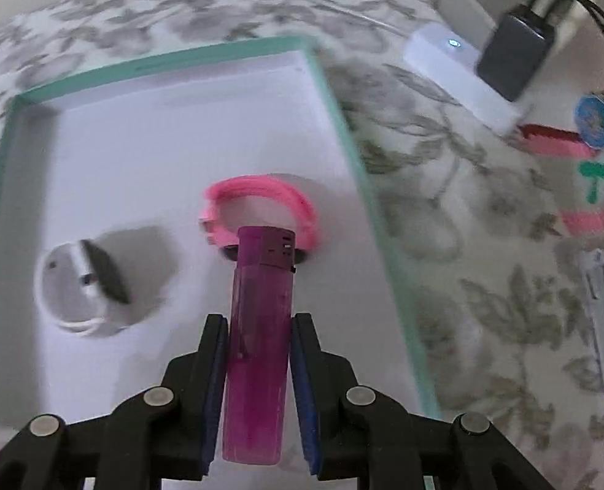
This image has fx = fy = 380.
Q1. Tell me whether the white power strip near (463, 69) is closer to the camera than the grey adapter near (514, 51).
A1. no

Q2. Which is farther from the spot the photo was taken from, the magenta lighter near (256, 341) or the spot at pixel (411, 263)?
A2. The spot at pixel (411, 263) is the more distant one.

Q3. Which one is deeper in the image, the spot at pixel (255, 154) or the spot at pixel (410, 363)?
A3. The spot at pixel (255, 154) is the more distant one.

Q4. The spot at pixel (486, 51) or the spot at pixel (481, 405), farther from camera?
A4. The spot at pixel (486, 51).

